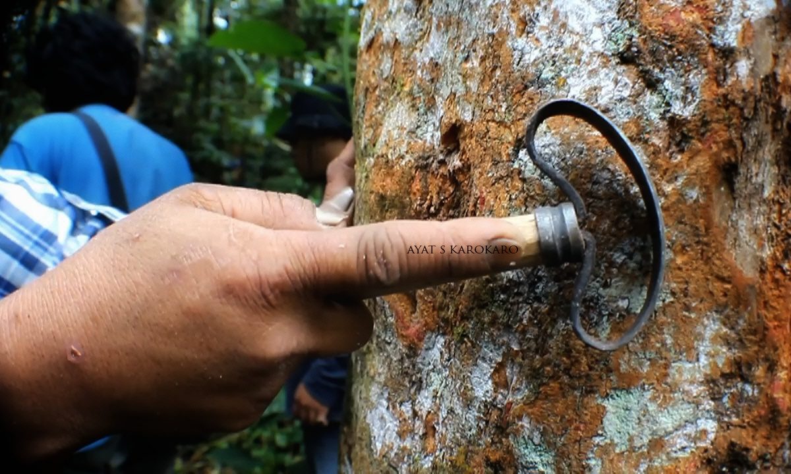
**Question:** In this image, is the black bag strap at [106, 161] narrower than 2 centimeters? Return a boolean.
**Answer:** false

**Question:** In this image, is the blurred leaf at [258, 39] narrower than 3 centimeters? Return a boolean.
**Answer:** false

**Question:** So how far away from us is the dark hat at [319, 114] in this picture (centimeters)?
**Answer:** about 234.6 centimeters

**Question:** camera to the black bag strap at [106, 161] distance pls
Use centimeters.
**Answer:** about 198.2 centimeters

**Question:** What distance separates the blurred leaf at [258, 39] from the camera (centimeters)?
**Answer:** about 202.4 centimeters

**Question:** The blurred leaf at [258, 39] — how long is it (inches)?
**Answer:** about 8.2 inches

